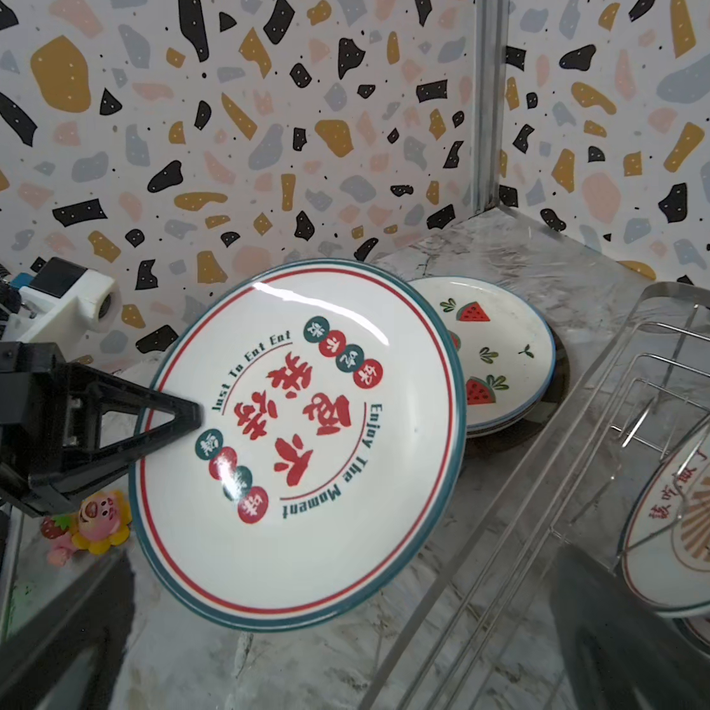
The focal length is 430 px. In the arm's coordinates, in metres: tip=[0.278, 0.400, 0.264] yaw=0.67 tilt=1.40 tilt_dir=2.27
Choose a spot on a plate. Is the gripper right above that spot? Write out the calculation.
Plate: at (287, 507)
Going straight down, the gripper lands: below the picture
Offset right in the picture ≈ -0.045 m
Offset up in the picture ≈ 0.083 m
Picture right, in the arm's axes = (cos(yaw), sin(yaw)) = (cos(0.67), sin(0.67)) = (0.784, 0.621)
Picture up, in the arm's axes = (-sin(yaw), cos(yaw)) = (-0.621, 0.784)
Move = offset right · picture right + offset up · picture up = -0.045 · (0.784, 0.621) + 0.083 · (-0.621, 0.784) = (-0.087, 0.037) m
Goal = tip + move = (0.278, 0.400) + (-0.087, 0.037) = (0.191, 0.437) m
Distance to move = √((-0.087)² + 0.037²) = 0.095 m
Lined up (within 0.02 m)? 0.095 ≥ 0.02, so no
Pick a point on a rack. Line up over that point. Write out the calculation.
Rack: at (474, 653)
Going straight down, the gripper lands: below the picture
Offset right in the picture ≈ 0.052 m
Offset up in the picture ≈ 0.057 m
Picture right, in the arm's axes = (cos(yaw), sin(yaw)) = (cos(0.67), sin(0.67)) = (0.784, 0.621)
Picture up, in the arm's axes = (-sin(yaw), cos(yaw)) = (-0.621, 0.784)
Move = offset right · picture right + offset up · picture up = 0.052 · (0.784, 0.621) + 0.057 · (-0.621, 0.784) = (0.005, 0.077) m
Goal = tip + move = (0.278, 0.400) + (0.005, 0.077) = (0.283, 0.477) m
Distance to move = √(0.005² + 0.077²) = 0.077 m
Lined up before the move (within 0.02 m)? 0.077 ≥ 0.02, so no
